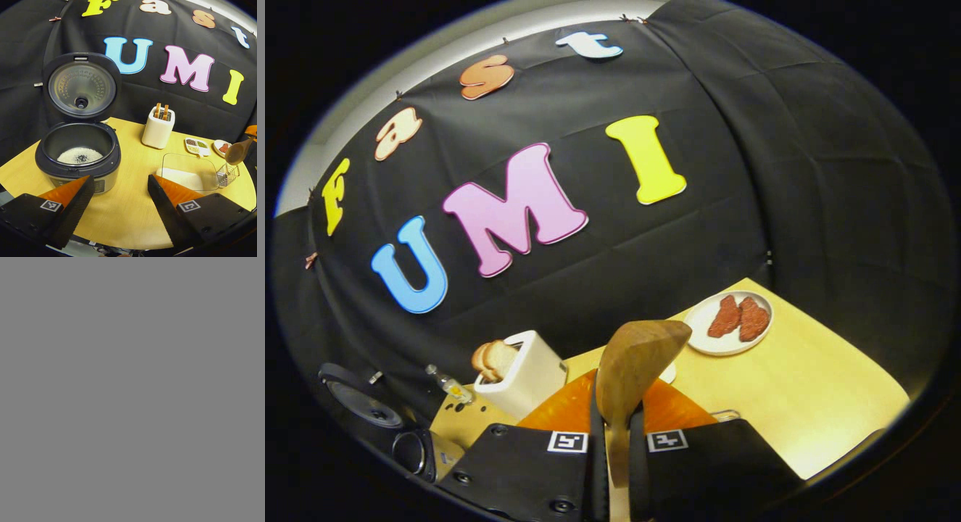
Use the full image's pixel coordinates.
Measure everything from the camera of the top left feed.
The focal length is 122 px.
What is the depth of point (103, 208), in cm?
25.7
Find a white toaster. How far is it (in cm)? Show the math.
Location: (158, 128)
Endpoints: (145, 123), (171, 131)
Size in pixels = sqrt((171 - 145)^2 + (131 - 123)^2) = 27 px
Actual size ≈ 11.9 cm
Distance from the camera = focal length * actual size / size in pixels = 122 * 11.9 / 27 = 53.8 cm
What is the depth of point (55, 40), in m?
0.669
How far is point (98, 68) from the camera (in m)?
0.280
